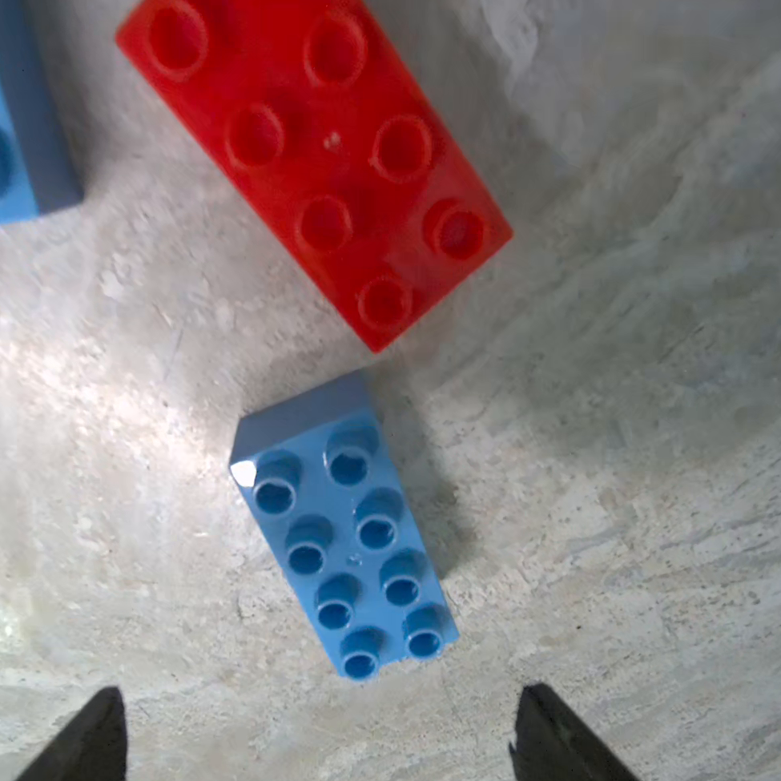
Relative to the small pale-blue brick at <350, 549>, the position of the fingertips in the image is lower.
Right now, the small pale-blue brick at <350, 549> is 32mm from the gripper tips.
